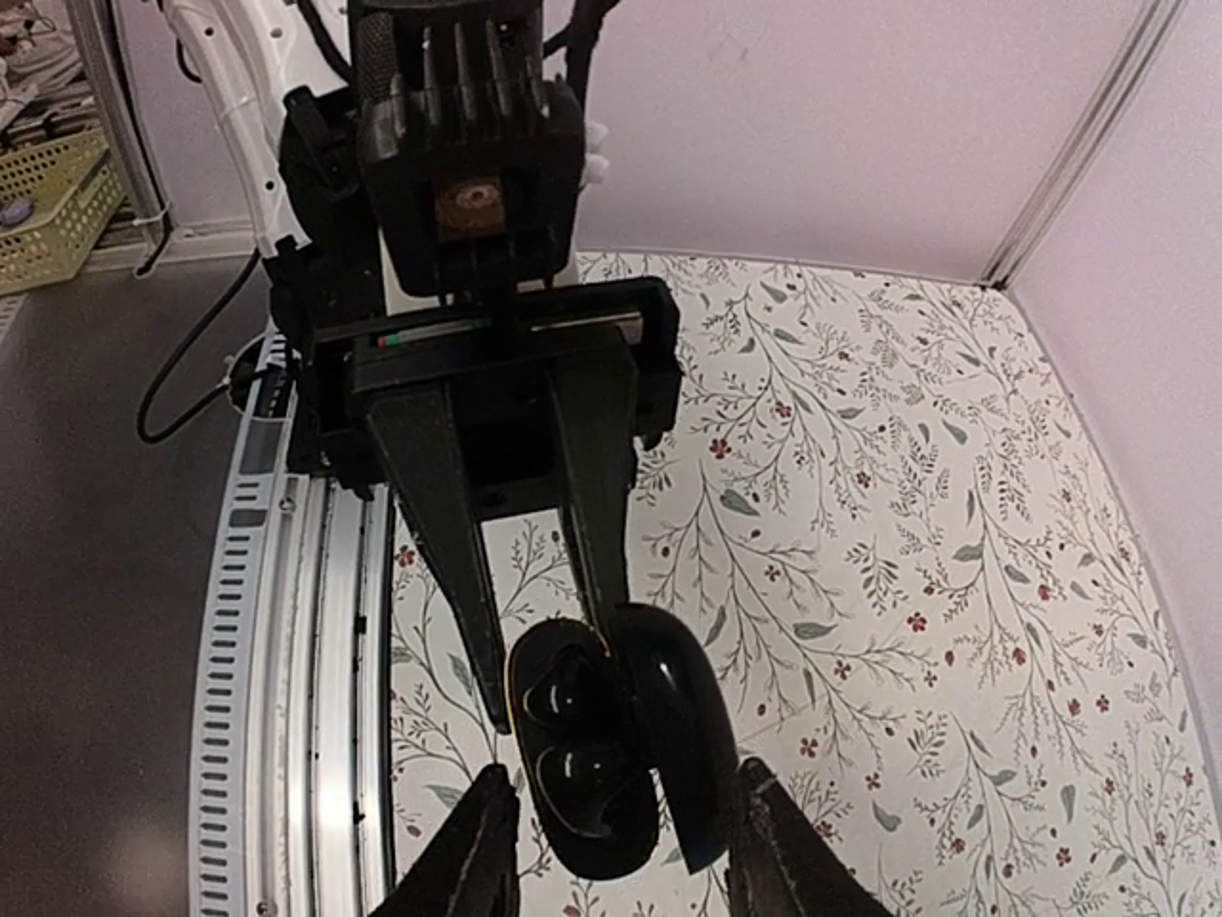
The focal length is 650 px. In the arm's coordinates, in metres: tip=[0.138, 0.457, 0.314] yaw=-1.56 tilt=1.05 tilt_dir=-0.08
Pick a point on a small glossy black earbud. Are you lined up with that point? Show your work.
Small glossy black earbud: pixel (583, 774)
Spot straight below the gripper: (613, 793)
Offset right in the image ~ -0.005 m
Offset up in the image ~ 0.003 m
Image right, in the arm's axes = (cos(yaw), sin(yaw)) = (cos(-1.56), sin(-1.56)) = (0.011, -1.000)
Image up, in the arm's axes = (-sin(yaw), cos(yaw)) = (1.000, 0.011)
Move = offset right * image right + offset up * image up = -0.005 * (0.011, -1.000) + 0.003 * (1.000, 0.011) = (0.003, 0.005) m
Target = tip + move = (0.138, 0.457) + (0.003, 0.005) = (0.141, 0.462) m
Length of the move = sqrt(0.003**2 + 0.005**2) = 0.006 m
Lined up (within 0.02 m)? 0.006 < 0.02, so yes
